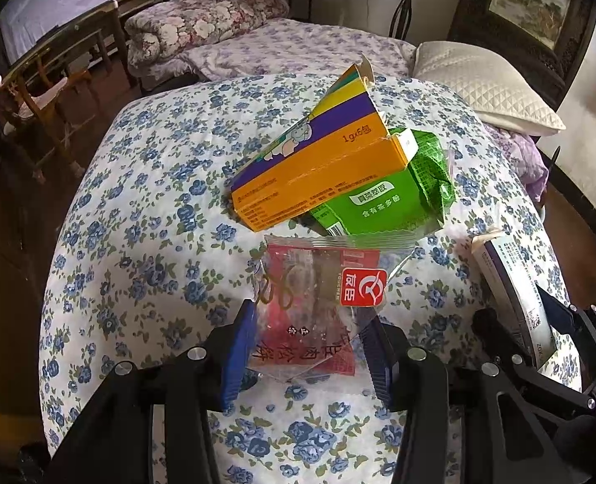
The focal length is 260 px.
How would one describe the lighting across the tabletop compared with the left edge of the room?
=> Bright tabletop, darker left edge.
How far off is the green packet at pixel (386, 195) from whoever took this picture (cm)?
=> It's roughly 13.3 centimetres from the lens.
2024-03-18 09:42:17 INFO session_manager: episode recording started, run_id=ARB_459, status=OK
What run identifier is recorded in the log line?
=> The run identifier recorded is ARB_459.
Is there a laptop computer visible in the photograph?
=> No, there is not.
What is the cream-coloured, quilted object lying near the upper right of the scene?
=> It is a pillow.
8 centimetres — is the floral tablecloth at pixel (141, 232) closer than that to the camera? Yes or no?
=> No.
